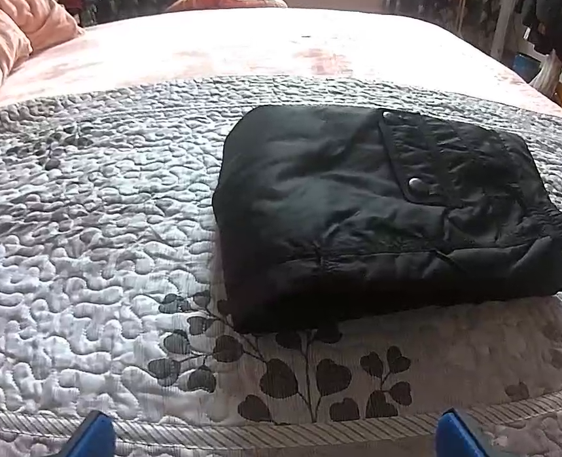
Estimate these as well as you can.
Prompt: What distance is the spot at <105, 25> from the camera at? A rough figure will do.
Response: Roughly 1.26 m from the viewpoint.

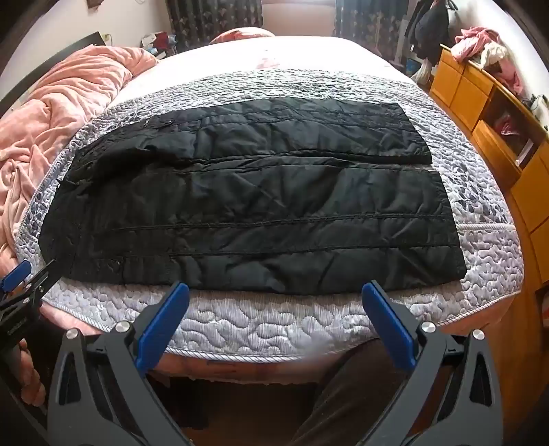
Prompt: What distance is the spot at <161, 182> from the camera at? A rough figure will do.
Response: Roughly 0.33 m from the viewpoint.

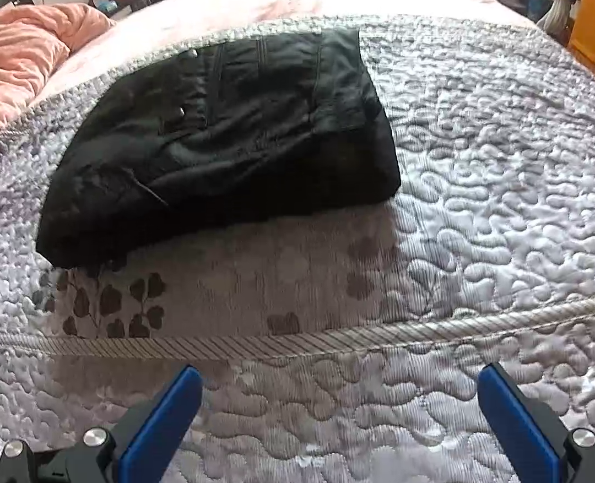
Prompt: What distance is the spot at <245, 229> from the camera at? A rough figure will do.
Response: Roughly 0.28 m from the viewpoint.

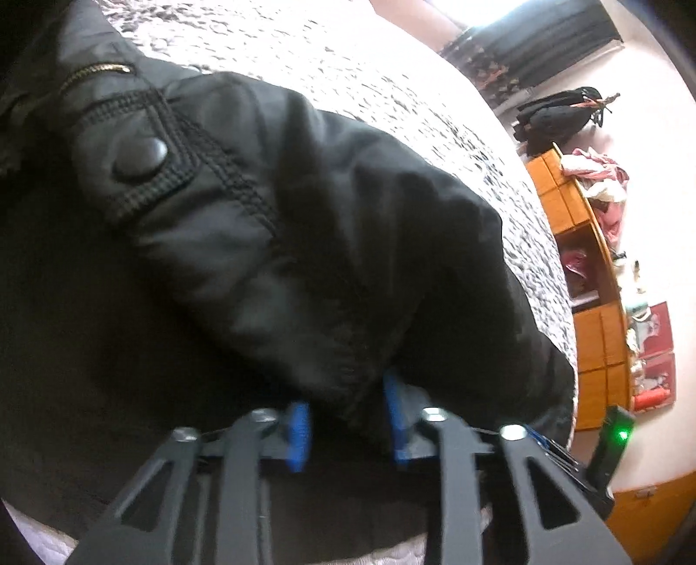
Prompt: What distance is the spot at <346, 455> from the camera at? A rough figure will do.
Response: Roughly 0.10 m from the viewpoint.

